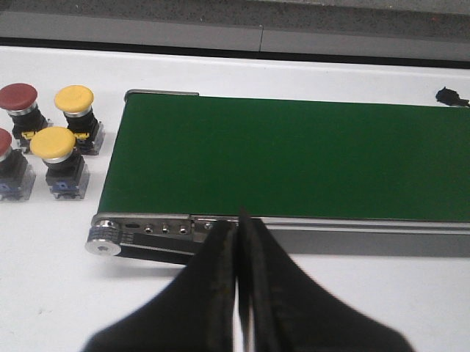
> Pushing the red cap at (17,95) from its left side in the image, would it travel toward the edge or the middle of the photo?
The middle
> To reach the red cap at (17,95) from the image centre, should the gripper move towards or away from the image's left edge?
Towards
